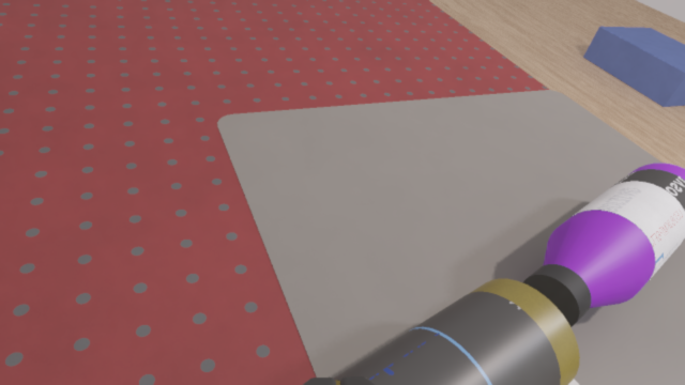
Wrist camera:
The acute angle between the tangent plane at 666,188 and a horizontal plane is 1 degree.
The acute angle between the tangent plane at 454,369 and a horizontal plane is 1 degree.
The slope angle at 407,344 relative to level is 43 degrees.
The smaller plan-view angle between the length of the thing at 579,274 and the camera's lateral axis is 40 degrees.
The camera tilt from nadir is 50 degrees.
